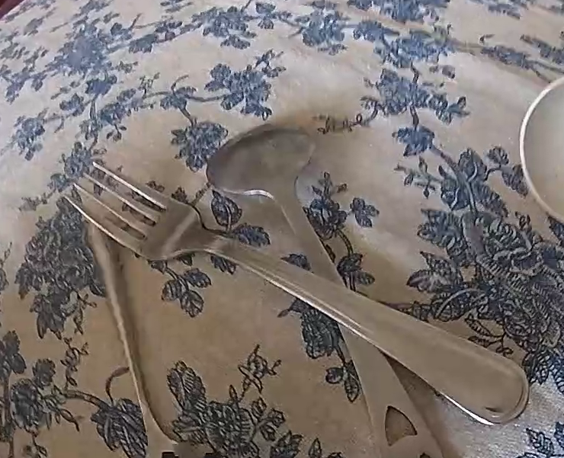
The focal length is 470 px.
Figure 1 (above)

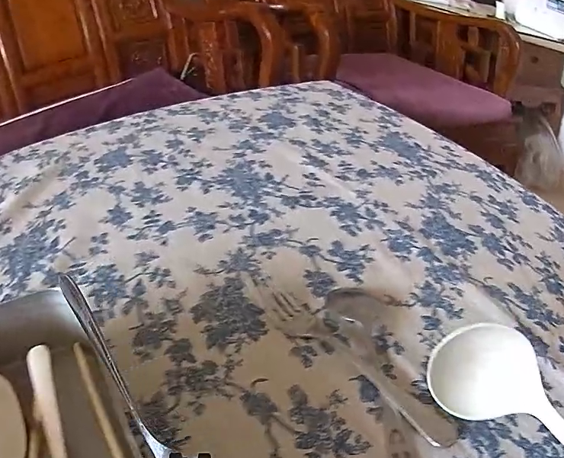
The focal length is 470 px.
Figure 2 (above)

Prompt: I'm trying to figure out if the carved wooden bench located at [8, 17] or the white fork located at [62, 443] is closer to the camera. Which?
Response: Pretty sure it's the white fork.

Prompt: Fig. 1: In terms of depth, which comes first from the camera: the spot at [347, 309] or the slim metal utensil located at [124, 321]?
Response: Pretty sure it's the spot at [347, 309].

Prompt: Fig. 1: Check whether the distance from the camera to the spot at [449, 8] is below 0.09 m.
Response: nope

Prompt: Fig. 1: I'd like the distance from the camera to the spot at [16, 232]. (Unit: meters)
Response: Approximately 0.205 m.

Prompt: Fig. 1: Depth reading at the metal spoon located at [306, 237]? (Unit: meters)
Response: Its depth is about 0.160 m.

